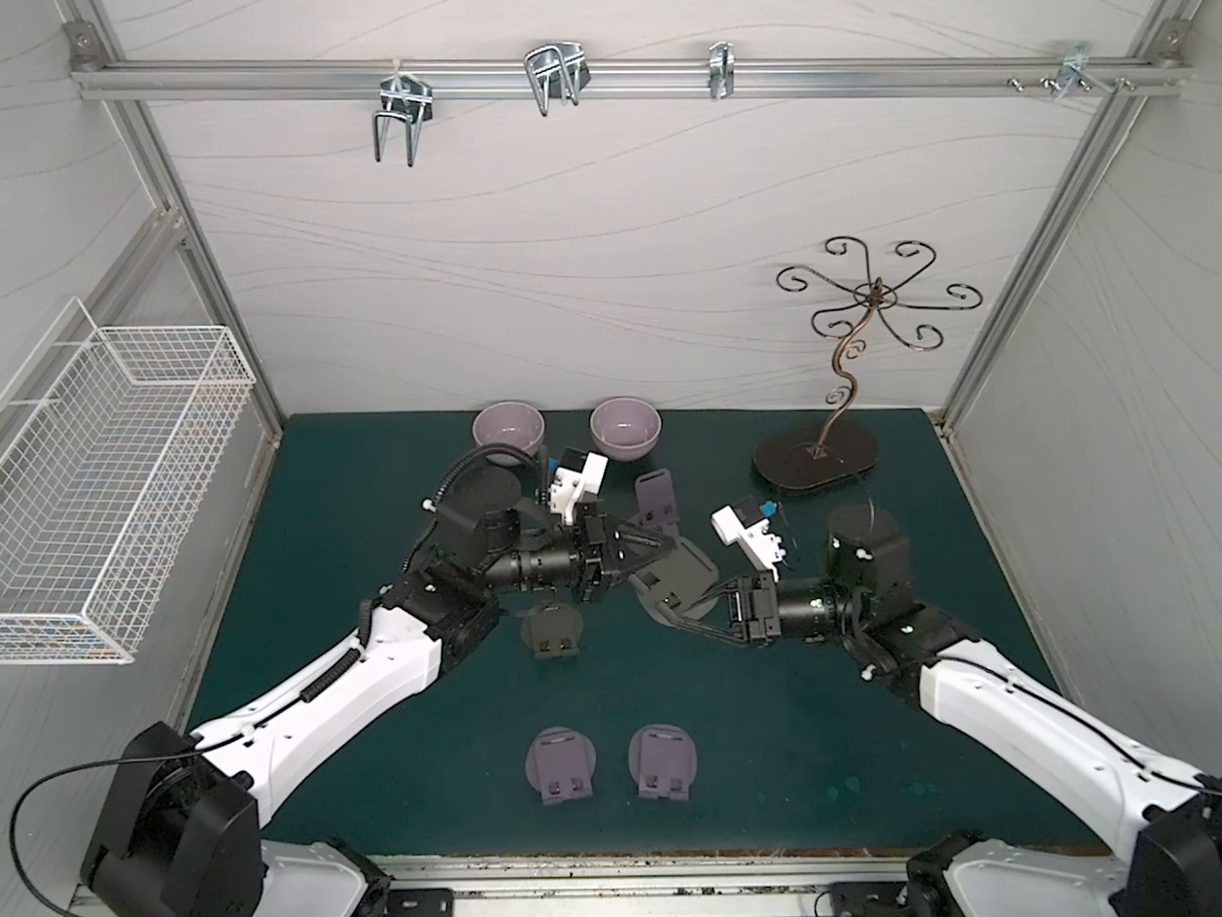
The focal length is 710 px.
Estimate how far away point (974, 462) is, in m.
1.242
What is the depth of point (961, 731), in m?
0.572
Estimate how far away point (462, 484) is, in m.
0.597
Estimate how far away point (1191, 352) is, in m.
0.788
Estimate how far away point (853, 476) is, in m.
1.140
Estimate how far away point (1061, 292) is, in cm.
101.4
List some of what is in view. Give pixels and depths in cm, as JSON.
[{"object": "brown metal jewelry stand", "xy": [815, 457], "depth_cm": 116.8}]
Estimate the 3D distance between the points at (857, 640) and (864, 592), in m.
0.043
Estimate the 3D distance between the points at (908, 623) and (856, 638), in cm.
4.7
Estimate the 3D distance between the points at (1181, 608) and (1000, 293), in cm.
52.2
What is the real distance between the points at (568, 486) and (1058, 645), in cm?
79.4
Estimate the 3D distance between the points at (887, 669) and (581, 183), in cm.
70.5
